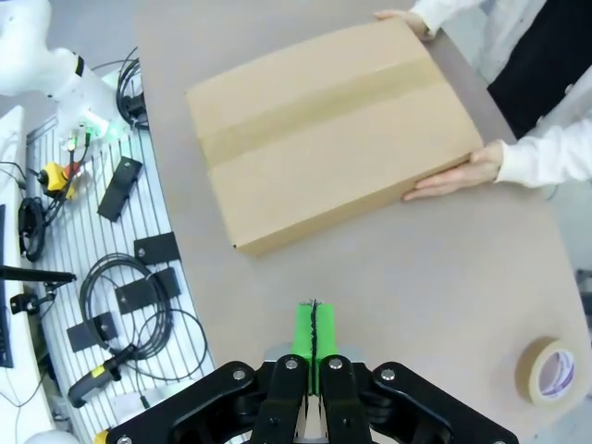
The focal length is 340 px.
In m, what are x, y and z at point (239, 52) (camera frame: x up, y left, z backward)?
(0.336, 0.109, -0.568)

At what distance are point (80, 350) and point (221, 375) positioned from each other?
76.6 cm

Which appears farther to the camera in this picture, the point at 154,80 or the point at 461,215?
the point at 154,80

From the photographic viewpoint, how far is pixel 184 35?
59.5cm

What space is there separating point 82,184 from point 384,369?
868mm

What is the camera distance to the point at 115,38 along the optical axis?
5.799ft

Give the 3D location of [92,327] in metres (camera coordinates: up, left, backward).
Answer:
(-0.219, 0.456, -0.634)

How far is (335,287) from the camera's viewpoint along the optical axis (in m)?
0.475

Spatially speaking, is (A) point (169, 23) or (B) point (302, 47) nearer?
(B) point (302, 47)

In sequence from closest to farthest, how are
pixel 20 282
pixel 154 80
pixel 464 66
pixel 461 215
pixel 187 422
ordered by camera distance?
pixel 187 422
pixel 461 215
pixel 464 66
pixel 154 80
pixel 20 282

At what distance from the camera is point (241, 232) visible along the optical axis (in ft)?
1.303

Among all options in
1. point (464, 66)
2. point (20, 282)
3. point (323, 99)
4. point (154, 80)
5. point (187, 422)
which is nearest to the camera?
point (187, 422)

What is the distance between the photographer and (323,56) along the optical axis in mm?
430

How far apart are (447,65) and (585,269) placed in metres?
1.420

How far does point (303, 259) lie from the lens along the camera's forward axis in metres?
0.487

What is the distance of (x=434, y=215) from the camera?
477mm

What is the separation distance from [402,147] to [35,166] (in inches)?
38.43

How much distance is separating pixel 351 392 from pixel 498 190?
501 millimetres

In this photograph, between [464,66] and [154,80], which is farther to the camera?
[154,80]

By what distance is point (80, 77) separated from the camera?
582 millimetres

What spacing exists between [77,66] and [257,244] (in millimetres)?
593

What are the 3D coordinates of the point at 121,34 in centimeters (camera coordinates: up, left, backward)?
(131.2, 117.8, -176.8)

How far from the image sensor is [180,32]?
0.598m
